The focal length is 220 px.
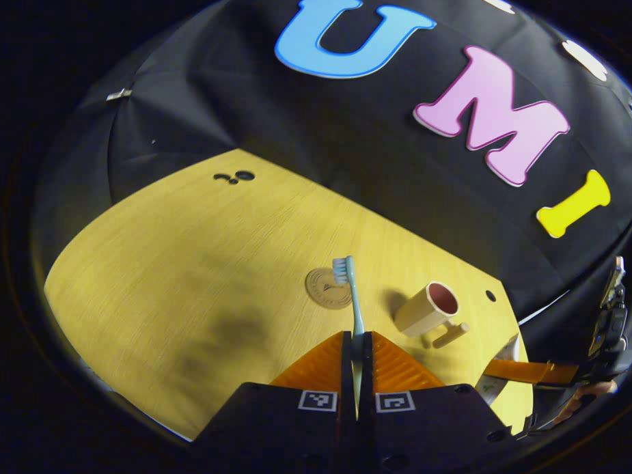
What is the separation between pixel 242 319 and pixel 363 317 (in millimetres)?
207

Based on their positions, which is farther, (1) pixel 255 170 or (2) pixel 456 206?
(1) pixel 255 170

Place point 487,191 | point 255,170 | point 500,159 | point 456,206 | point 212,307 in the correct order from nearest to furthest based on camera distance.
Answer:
point 212,307 → point 500,159 → point 487,191 → point 456,206 → point 255,170

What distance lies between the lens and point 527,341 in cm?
50.2

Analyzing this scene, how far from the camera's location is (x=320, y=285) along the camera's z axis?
0.39 m

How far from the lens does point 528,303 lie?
0.58 meters

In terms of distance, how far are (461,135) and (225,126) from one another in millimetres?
675

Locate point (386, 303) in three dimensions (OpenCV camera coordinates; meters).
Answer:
(0.137, 0.153, 0.403)

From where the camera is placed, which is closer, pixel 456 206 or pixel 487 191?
pixel 487 191

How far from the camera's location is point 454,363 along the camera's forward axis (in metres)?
0.32

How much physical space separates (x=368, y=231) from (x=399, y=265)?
139 mm

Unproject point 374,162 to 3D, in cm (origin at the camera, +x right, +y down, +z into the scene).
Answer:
(14.5, -22.0, 52.2)

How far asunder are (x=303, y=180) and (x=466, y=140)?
488 millimetres

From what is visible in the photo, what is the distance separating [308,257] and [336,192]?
0.31m

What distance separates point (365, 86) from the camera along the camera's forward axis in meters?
0.37

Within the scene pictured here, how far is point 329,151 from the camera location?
21.62 inches

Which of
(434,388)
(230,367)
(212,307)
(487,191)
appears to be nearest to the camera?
(434,388)

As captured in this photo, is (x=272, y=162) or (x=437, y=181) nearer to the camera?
(x=437, y=181)

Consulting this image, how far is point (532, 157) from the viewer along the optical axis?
0.30 meters

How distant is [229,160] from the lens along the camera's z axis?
61.7 centimetres

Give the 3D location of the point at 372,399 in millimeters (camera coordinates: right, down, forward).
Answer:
(18, 74, 62)

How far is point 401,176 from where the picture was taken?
51.8 centimetres

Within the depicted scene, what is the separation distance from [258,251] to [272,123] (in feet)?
1.36
